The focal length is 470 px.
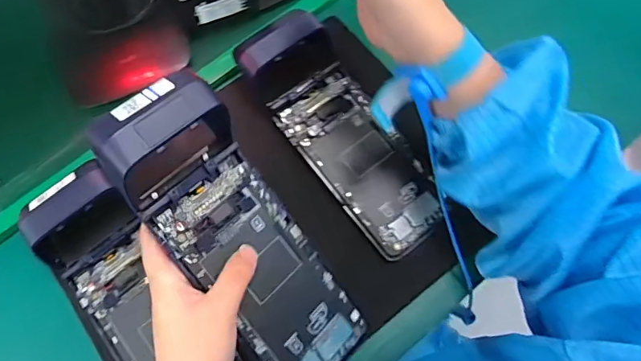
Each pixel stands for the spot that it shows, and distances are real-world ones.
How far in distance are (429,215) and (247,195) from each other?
164 mm

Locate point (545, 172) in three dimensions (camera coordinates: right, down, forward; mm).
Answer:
(136, -6, 303)

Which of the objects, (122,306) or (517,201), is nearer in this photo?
(517,201)

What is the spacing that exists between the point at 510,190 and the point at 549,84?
72 millimetres

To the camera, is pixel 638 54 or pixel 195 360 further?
pixel 638 54

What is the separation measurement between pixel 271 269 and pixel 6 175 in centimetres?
26.2

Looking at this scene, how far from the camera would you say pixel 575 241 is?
31.1 cm

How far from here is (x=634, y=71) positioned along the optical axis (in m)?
1.071

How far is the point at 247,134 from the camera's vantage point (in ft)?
1.335

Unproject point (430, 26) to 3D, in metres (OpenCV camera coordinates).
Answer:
(0.063, -0.091, 0.277)

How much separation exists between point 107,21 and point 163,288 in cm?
27.6

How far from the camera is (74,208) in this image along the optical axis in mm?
342

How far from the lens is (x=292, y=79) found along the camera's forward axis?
440 mm

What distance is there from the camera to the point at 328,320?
1.079ft

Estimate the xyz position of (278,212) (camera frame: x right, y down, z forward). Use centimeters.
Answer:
(-3.1, 2.2, 32.7)

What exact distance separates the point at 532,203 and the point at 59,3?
43.3 centimetres

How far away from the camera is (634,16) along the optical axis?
986mm

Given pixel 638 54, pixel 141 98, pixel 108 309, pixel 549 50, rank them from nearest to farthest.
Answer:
pixel 141 98 → pixel 549 50 → pixel 108 309 → pixel 638 54

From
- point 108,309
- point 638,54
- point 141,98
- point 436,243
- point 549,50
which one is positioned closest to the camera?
point 141,98

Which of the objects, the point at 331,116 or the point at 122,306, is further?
the point at 331,116

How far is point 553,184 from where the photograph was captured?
11.94 inches

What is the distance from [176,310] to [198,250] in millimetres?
38

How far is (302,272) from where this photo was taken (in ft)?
1.075
